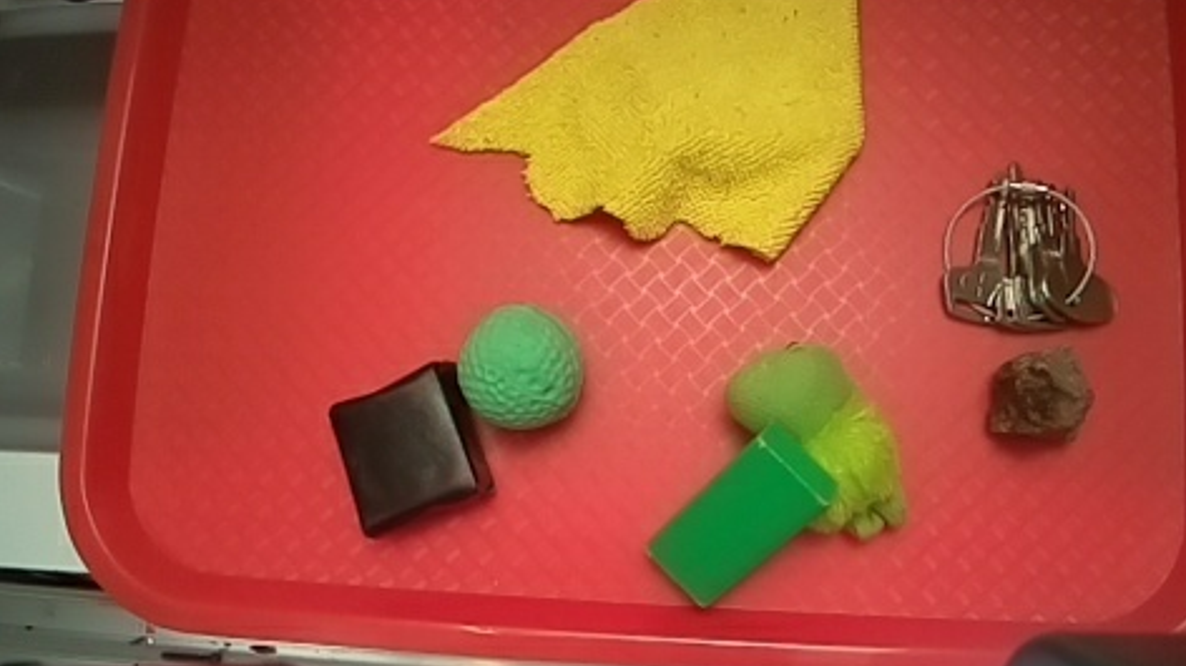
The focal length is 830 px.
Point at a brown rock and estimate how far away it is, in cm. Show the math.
Position in the image: (1041, 395)
Opposite edges: (991, 397), (1091, 397)
Apparent size = 1091 - 991 = 100 px
Actual size ≈ 3.4 cm
Distance from the camera = focal length * actual size / apparent size = 830 * 3.4 / 100 = 28.2 cm
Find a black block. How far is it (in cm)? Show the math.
Position in the image: (410, 448)
Opposite edges: (387, 387), (430, 508)
Apparent size = sqrt((430 - 387)^2 + (508 - 387)^2) = 128 px
Actual size ≈ 4.5 cm
Distance from the camera = focal length * actual size / apparent size = 830 * 4.5 / 128 = 29.2 cm
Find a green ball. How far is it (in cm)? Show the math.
Position in the image: (526, 363)
Opposite edges: (521, 305), (521, 431)
Apparent size = 431 - 305 = 126 px
Actual size ≈ 4.3 cm
Distance from the camera = focal length * actual size / apparent size = 830 * 4.3 / 126 = 28.3 cm
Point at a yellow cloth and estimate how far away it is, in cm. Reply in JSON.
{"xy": [707, 104], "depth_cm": 30.6}
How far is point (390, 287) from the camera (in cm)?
31.1
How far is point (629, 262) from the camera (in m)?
0.309
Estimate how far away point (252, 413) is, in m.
0.308
